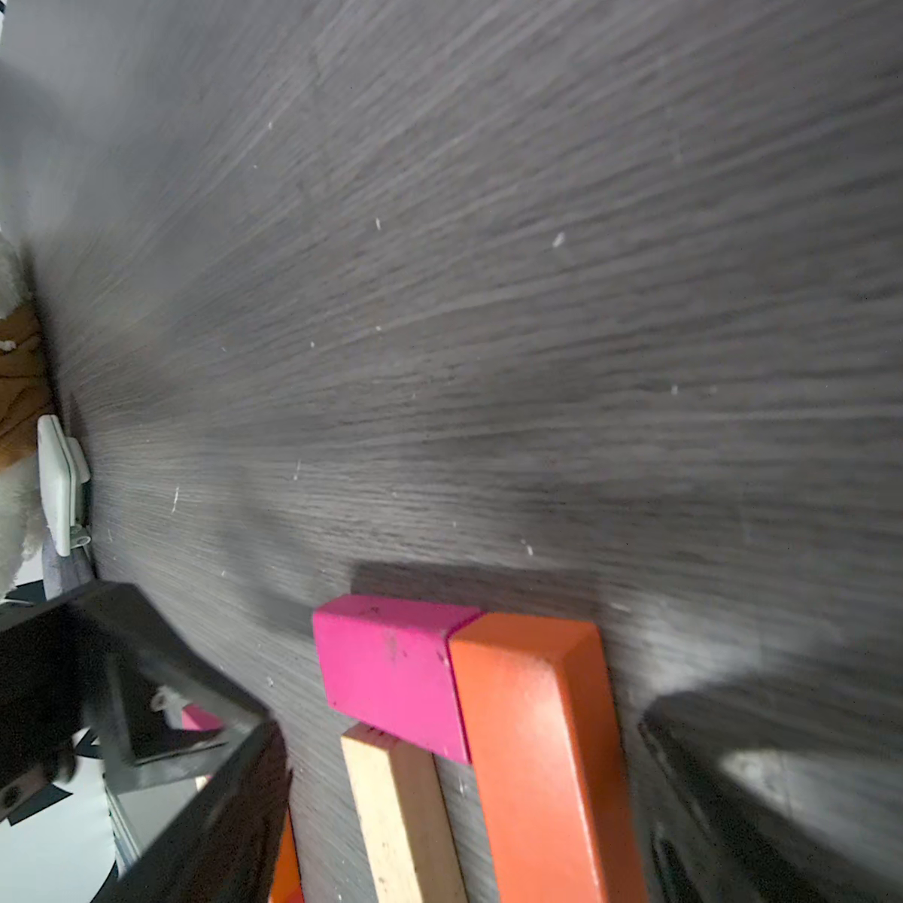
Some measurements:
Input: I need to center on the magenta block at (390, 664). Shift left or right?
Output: Left, no doubt.
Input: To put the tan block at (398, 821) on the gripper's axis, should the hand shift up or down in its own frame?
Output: Move the gripper down.
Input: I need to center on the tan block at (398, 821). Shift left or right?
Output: Left, no doubt.
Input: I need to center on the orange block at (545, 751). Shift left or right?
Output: Right, no doubt.
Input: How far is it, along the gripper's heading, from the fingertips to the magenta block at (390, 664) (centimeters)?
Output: Estimated 2.7 cm.
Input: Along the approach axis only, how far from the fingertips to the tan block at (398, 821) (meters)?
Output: Looks like 0.016 m.
